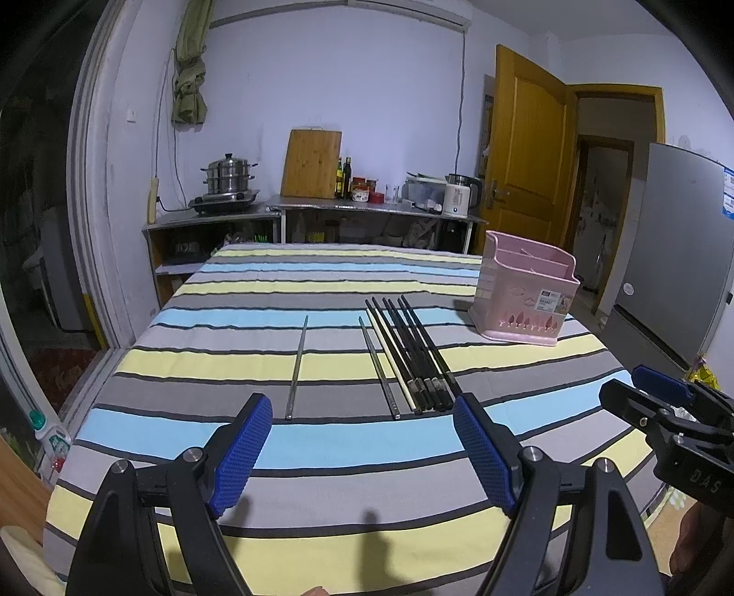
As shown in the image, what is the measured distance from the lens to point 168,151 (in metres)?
1.091

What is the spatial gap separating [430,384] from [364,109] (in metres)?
1.768

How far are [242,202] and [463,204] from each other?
1.125m

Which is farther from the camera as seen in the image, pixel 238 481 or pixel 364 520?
pixel 364 520

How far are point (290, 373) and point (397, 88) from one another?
1.890 m

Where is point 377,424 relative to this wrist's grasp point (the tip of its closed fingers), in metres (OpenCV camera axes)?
(0.013, 0.057, 0.106)

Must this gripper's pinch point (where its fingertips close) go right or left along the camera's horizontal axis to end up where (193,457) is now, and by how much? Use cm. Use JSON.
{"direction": "left", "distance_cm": 5.0}

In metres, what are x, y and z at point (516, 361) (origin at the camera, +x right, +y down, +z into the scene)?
(0.202, 0.055, 0.331)

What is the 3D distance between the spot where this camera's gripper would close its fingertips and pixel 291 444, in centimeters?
11.7

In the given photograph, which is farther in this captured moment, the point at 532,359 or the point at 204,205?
the point at 204,205

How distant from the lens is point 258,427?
0.315 ft

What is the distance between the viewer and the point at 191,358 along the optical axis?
28.0cm

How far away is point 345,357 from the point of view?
317mm

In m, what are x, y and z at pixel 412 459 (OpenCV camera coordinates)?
(0.040, 0.113, 0.207)

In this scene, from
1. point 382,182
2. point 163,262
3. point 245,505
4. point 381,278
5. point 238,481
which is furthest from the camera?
point 382,182

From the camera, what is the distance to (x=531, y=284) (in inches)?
13.12

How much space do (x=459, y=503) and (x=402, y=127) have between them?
75.19 inches

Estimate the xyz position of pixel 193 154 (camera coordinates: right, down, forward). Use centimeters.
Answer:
(-105.5, -103.7, 129.5)

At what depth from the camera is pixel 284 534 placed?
0.141 metres

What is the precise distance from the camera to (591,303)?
2.626m

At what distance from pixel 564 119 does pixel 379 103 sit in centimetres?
133.2

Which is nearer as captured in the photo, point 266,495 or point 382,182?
point 266,495

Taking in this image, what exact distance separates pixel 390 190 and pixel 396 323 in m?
1.443

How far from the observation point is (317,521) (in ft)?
0.504

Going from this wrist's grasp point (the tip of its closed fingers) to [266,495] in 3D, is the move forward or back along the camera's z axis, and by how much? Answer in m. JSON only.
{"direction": "forward", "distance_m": 0.035}

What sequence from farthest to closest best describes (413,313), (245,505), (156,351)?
1. (413,313)
2. (156,351)
3. (245,505)

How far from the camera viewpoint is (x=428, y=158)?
1.617 m
